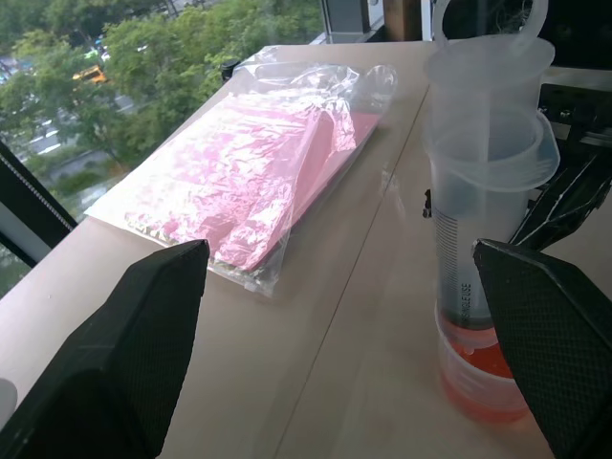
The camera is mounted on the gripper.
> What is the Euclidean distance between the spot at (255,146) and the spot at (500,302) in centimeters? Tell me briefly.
The straight-line distance between the spot at (255,146) and the spot at (500,302) is 42.1 centimeters.
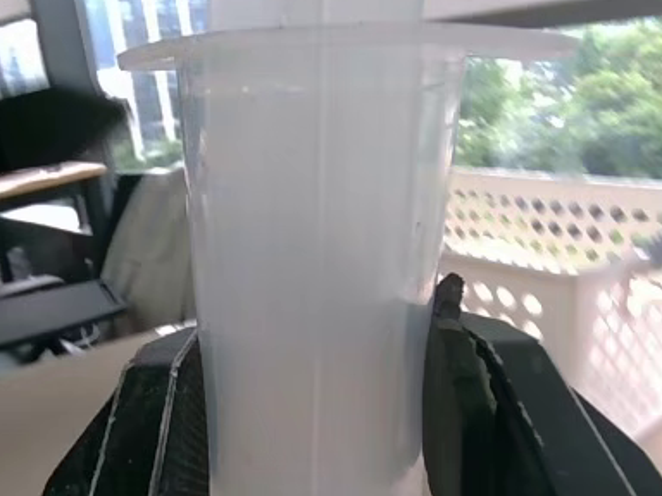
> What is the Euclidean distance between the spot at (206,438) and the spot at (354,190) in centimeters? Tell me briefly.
The straight-line distance between the spot at (206,438) and the spot at (354,190) is 3.9 centimeters.
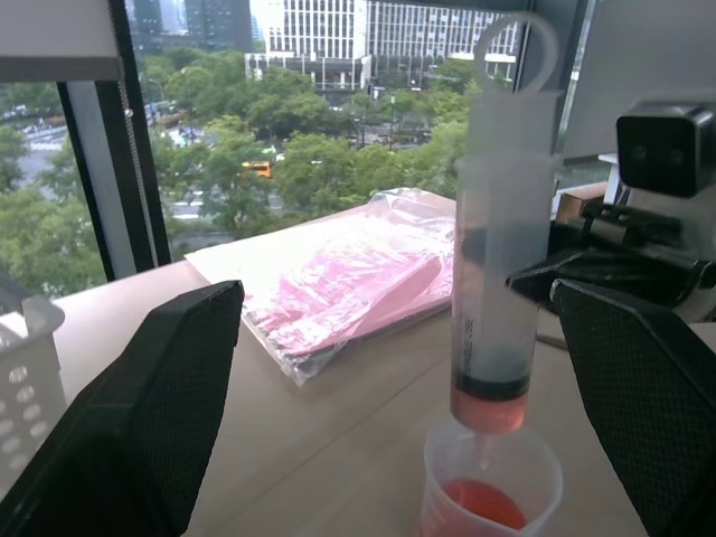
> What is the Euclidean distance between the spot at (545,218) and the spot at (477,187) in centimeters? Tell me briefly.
The straight-line distance between the spot at (545,218) and the spot at (477,187) is 3.5 centimeters.
